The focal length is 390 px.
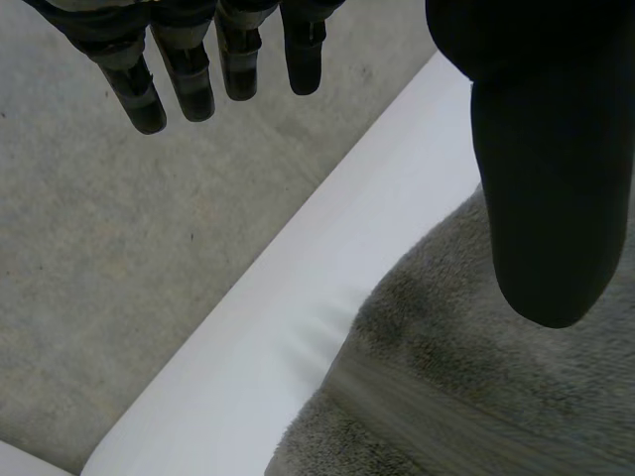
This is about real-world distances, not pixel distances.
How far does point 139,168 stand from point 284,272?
0.259m

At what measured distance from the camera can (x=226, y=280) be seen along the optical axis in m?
0.621

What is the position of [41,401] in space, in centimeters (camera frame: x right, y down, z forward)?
(-37.8, 21.8, 52.6)

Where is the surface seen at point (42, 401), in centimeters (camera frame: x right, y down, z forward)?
(-37.7, 21.8, 52.6)

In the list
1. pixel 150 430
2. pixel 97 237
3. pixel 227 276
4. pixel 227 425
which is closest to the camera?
pixel 227 425

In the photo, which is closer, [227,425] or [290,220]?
[227,425]

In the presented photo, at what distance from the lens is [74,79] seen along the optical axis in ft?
1.678

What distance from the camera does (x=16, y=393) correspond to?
0.513m

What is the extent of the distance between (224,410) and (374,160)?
388 millimetres

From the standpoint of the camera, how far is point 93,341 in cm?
54.7

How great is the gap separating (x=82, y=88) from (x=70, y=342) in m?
0.347

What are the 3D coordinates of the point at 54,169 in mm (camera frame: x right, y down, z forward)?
(-349, -96, 510)

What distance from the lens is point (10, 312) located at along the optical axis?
50.3 cm

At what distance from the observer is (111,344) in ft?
1.828

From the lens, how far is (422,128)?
21.02 inches

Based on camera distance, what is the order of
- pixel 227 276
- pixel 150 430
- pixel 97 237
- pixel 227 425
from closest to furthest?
pixel 227 425 < pixel 150 430 < pixel 97 237 < pixel 227 276

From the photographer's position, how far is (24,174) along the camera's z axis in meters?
0.496

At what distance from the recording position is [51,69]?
0.500 m

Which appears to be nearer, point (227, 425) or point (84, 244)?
point (227, 425)

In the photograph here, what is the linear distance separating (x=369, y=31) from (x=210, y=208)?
1.399 ft

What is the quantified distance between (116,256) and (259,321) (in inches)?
9.62

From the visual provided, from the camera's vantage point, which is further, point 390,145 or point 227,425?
point 390,145

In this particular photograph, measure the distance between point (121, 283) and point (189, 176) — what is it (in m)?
0.183
